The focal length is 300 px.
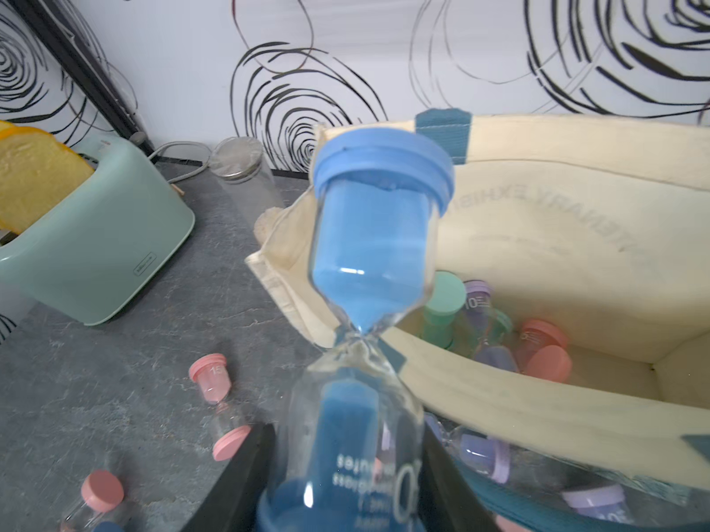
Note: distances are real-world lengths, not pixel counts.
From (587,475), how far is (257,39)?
625 mm

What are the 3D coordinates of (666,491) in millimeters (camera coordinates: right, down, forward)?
(267, 181, 273)

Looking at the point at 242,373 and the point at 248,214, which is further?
the point at 248,214

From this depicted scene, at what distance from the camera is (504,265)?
0.30m

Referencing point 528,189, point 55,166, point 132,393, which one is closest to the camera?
point 528,189

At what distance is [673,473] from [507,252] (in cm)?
18.5

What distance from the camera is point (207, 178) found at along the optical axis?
1.932ft

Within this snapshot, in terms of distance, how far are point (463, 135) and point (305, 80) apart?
33.6cm

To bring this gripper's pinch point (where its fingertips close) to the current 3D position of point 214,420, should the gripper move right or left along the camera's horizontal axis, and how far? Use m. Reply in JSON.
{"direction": "left", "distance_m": 0.153}

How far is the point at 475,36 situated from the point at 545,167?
0.22m

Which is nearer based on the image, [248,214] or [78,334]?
[248,214]

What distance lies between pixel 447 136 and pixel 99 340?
1.749ft

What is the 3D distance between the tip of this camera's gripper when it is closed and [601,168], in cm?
23.3

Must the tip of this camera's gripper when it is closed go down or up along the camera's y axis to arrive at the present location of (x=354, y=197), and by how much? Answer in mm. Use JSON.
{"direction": "up", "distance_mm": 67}

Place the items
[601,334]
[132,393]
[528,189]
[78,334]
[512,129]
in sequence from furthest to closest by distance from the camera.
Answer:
[78,334]
[132,393]
[601,334]
[528,189]
[512,129]

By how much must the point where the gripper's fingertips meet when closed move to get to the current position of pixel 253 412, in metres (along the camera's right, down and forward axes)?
(-0.117, 0.113, 0.254)

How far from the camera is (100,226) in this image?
0.37 metres

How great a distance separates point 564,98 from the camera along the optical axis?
37.2 centimetres

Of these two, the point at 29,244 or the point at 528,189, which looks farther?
the point at 29,244

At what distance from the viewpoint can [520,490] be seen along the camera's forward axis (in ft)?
0.93

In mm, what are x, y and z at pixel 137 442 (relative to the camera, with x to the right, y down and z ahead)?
(-264, 200, 347)

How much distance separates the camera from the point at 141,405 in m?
0.37

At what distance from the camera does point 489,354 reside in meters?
0.28

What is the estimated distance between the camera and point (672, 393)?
0.29 metres

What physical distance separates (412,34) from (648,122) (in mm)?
278

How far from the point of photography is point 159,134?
65.2cm

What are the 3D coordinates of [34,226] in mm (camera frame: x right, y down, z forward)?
(-374, -43, 324)
